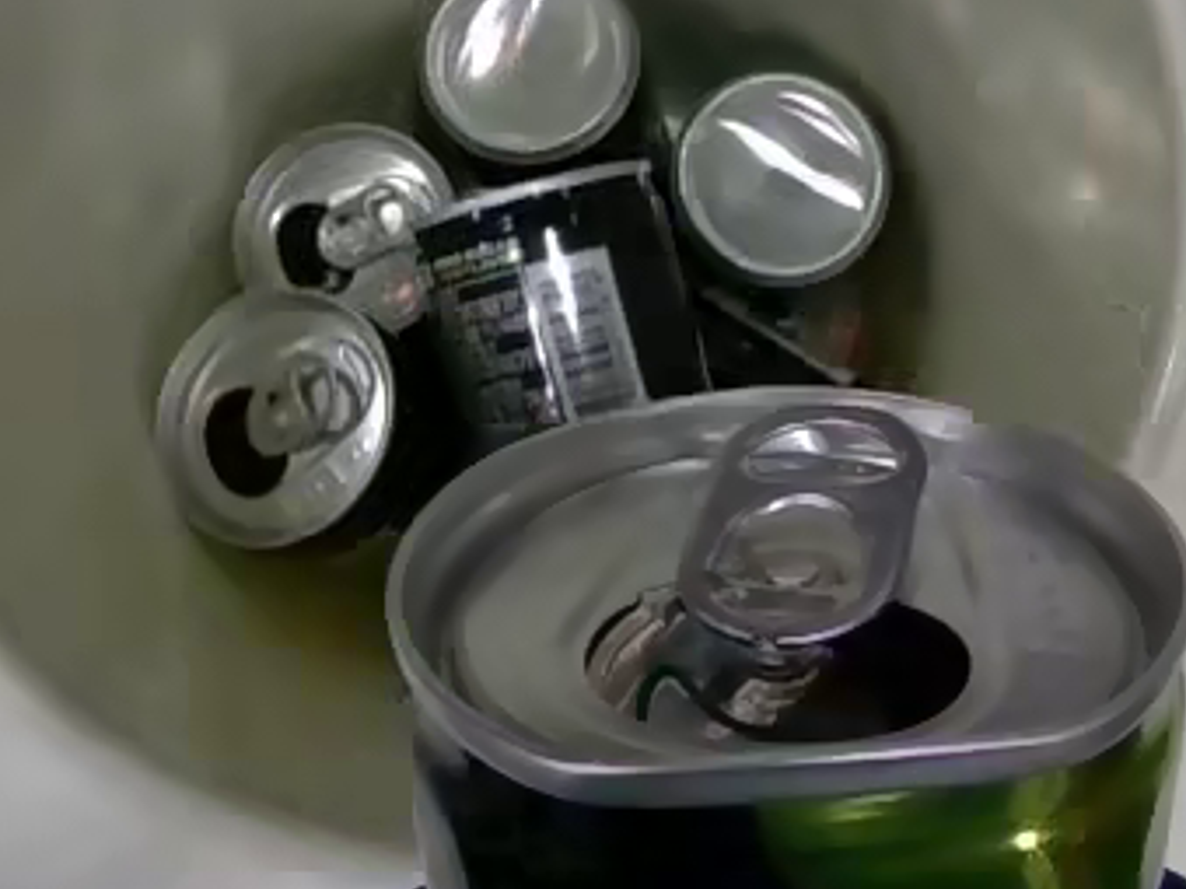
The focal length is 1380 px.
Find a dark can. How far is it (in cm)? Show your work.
Position in the image: (264, 418)
Endpoints: (238, 299), (334, 543)
Span in pixels = √((334 - 238)² + (543 - 299)²) = 262 px
Physical span ≈ 5.4 cm
Depth = focal length · physical span / span in pixels = 1380 · 5.4 / 262 = 28.4 cm
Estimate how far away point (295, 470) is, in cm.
27.4
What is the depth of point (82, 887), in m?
0.400
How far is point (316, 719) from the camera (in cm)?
24.0
